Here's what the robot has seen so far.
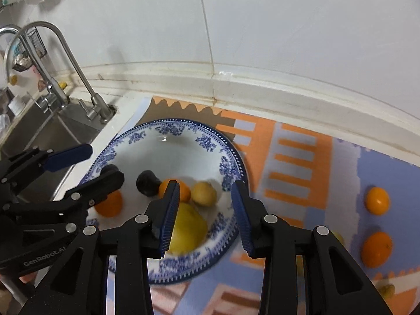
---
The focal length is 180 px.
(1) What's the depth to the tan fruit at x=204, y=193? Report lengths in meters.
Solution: approximately 0.169m
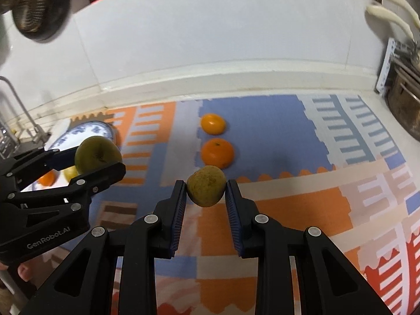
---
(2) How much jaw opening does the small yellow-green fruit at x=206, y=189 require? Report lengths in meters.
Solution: approximately 0.028m
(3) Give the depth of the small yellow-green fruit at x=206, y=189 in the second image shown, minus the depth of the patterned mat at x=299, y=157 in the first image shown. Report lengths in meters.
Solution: -0.090m
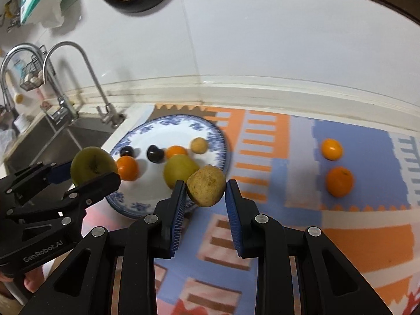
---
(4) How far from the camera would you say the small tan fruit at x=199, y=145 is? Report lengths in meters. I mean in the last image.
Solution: approximately 0.275m
